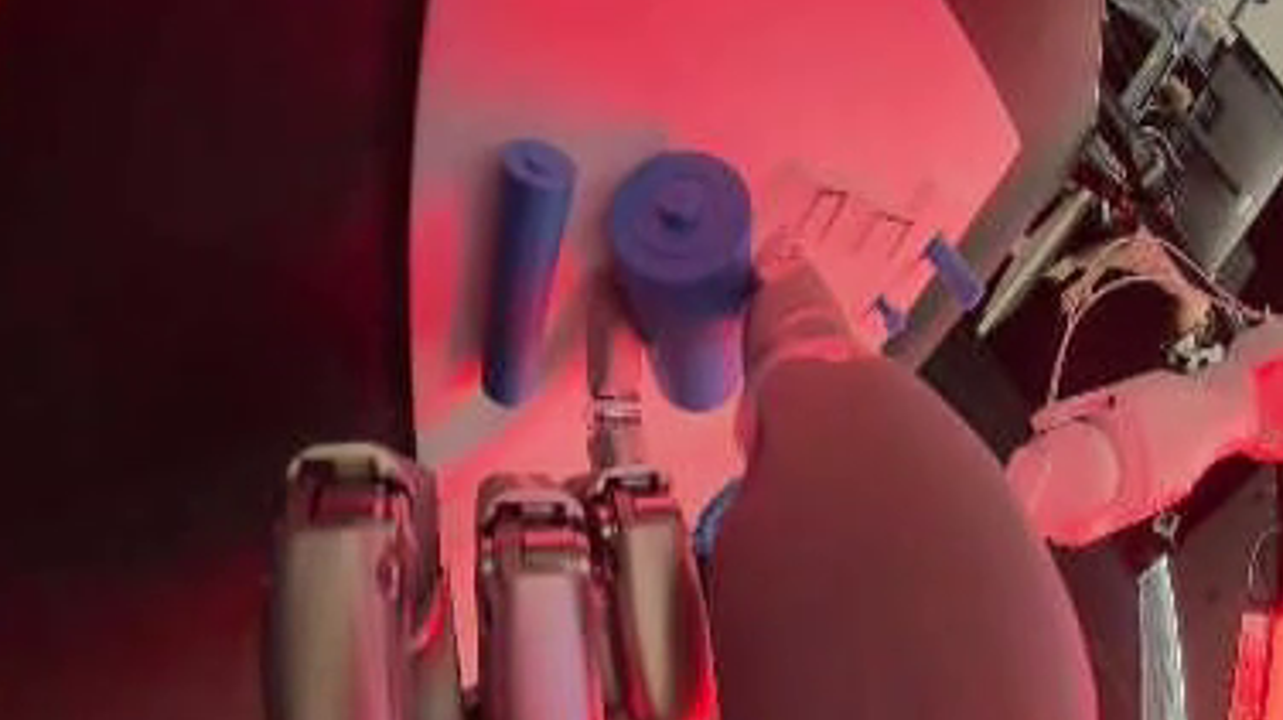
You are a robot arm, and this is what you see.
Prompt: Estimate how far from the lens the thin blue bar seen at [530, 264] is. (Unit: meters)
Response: 0.080 meters

